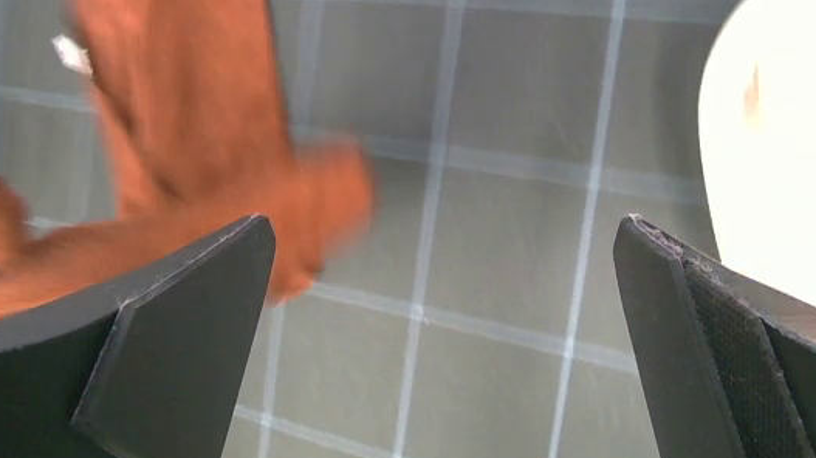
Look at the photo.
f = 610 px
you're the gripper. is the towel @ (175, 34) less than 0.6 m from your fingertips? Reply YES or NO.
YES
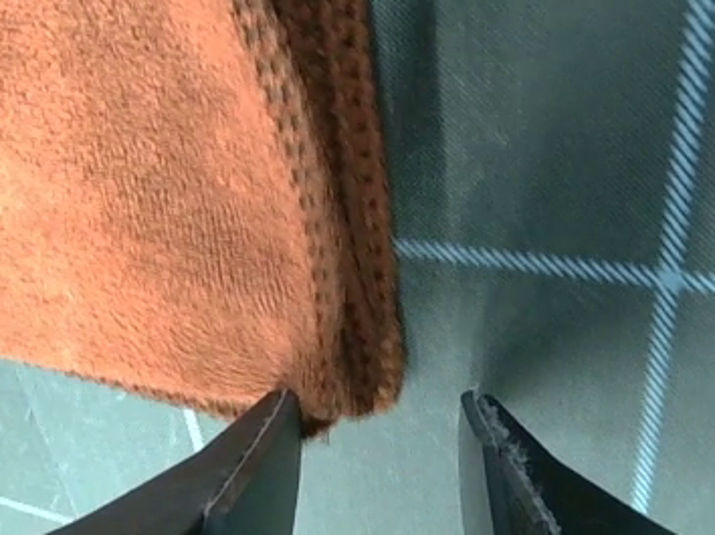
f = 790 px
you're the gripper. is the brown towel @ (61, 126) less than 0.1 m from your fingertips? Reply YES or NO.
YES
